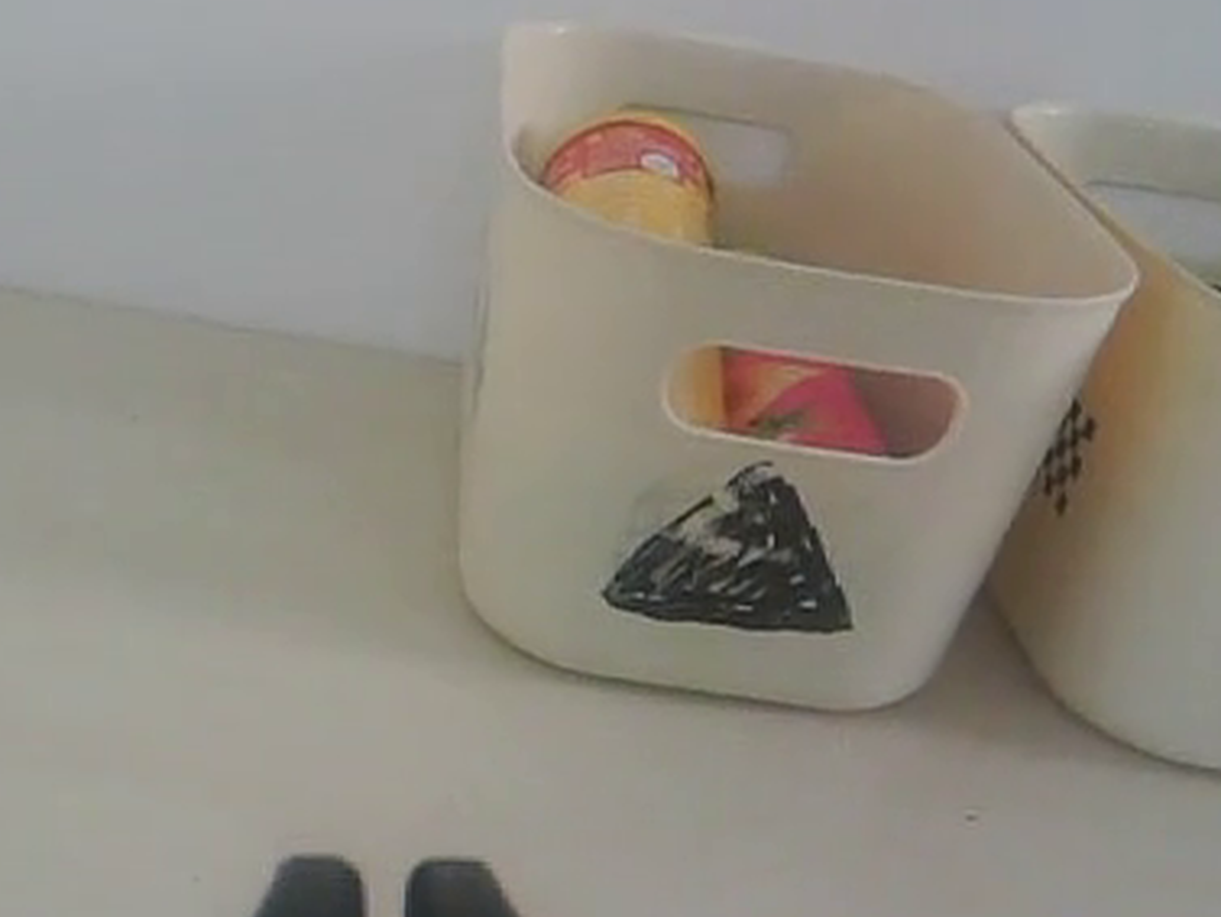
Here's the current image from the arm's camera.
1. I'd like to know the width of the triangle bin. Report lengths in millimetres. Answer in JSON.
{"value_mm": 165}
